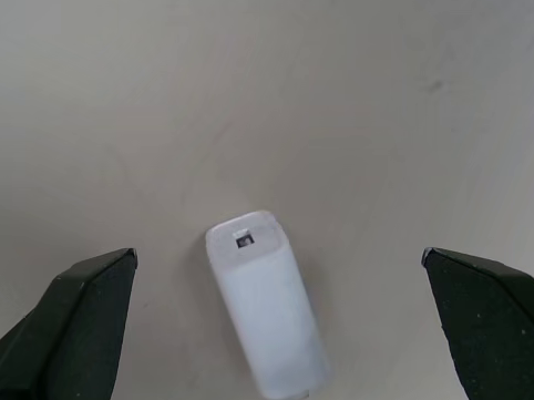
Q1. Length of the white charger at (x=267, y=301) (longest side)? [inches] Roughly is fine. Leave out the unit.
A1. 2

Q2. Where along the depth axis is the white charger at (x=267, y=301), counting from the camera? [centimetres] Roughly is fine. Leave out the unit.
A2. 12

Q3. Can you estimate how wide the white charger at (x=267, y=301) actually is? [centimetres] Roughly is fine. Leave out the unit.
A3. 2

